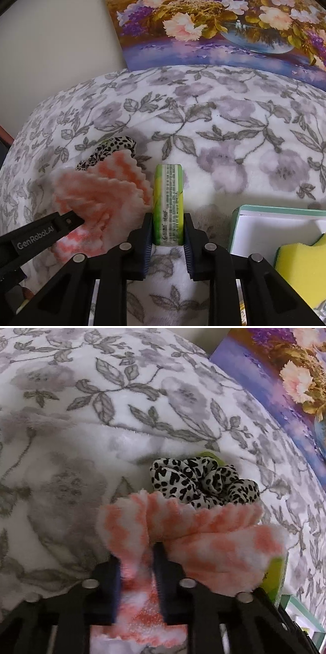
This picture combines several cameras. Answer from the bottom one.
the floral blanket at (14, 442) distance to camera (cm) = 11.2
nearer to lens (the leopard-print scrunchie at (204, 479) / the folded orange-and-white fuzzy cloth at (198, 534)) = folded orange-and-white fuzzy cloth
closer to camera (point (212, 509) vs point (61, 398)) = point (212, 509)
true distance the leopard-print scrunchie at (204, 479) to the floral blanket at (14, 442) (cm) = 15.6
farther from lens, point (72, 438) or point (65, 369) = point (65, 369)
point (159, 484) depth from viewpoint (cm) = 12.6
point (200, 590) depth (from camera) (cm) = 7.3
